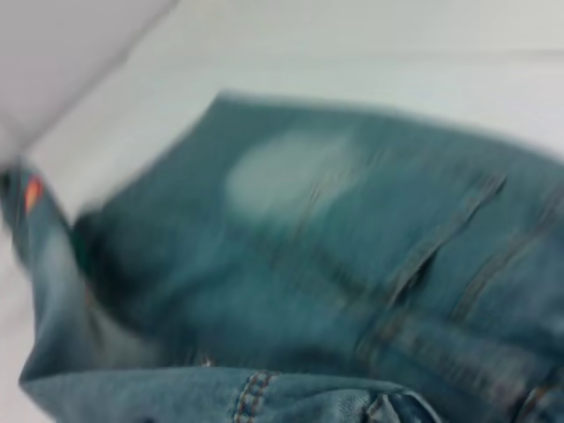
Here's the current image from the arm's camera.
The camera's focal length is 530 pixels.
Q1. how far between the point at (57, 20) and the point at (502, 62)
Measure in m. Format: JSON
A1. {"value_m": 0.683}

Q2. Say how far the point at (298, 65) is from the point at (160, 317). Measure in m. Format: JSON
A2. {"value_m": 0.306}

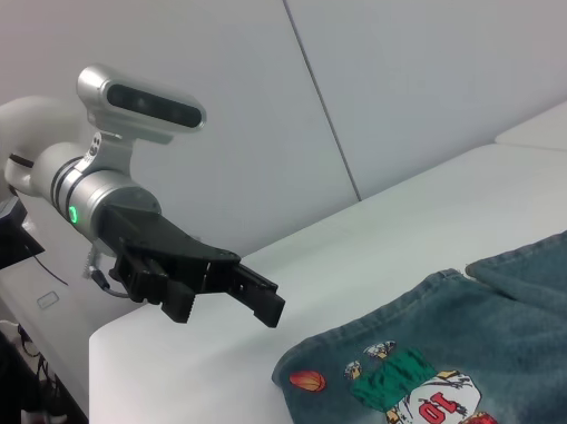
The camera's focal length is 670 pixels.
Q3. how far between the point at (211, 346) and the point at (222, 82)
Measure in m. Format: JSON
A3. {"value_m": 0.338}

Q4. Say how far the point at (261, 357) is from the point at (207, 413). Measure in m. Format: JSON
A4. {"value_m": 0.077}

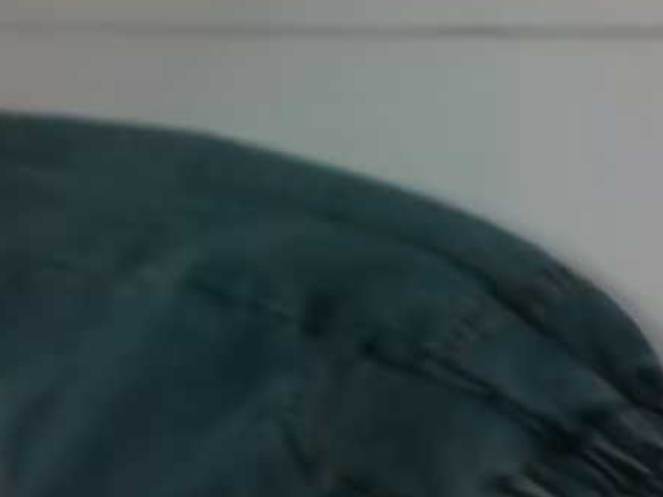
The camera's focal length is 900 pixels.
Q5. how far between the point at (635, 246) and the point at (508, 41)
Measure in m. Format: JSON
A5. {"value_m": 0.123}

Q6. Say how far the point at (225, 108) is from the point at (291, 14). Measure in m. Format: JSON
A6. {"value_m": 0.063}

